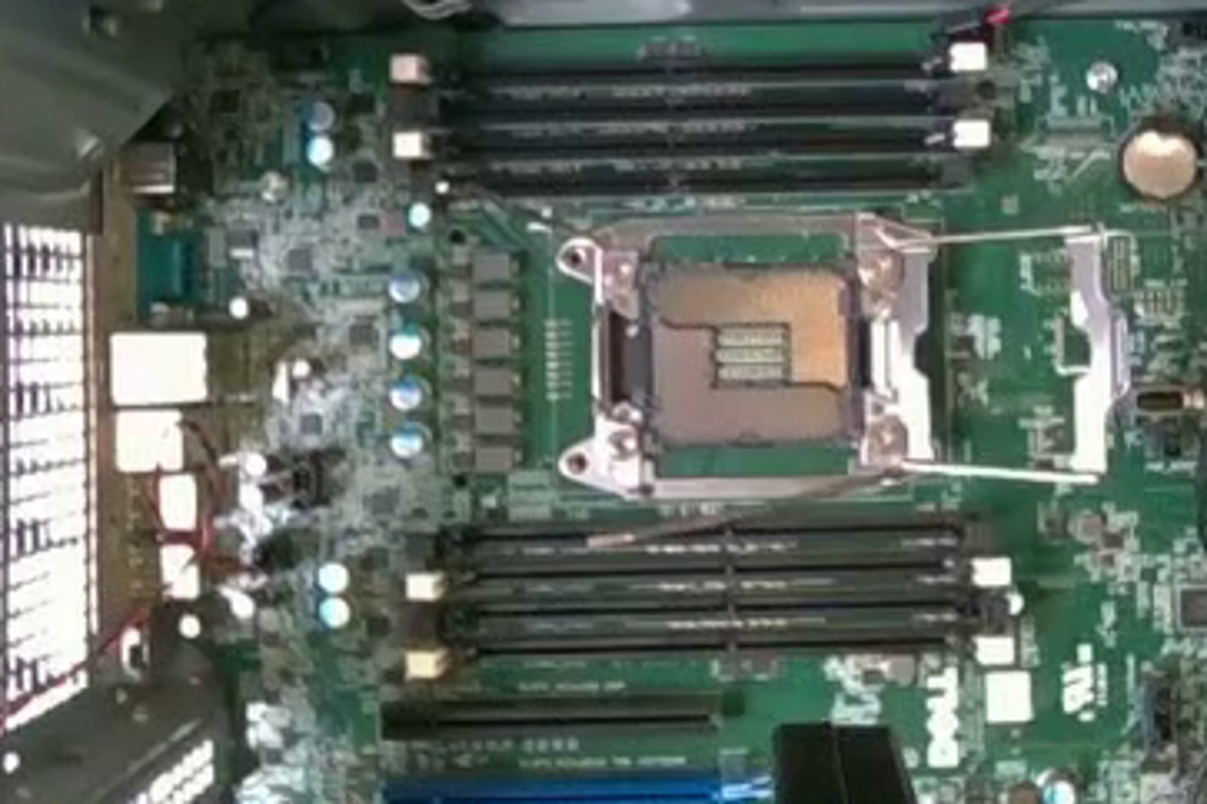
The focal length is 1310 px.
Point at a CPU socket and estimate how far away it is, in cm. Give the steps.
Location: (759, 377)
Edge pixels: (593, 358), (916, 358)
Size in the image = 916 - 593 = 323 px
Physical size ~ 8.7 cm
Depth = focal length * physical size / size in the image = 1310 * 8.7 / 323 = 35.3 cm
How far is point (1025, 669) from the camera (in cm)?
35.5
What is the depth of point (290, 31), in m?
0.354
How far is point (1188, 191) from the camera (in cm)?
35.9
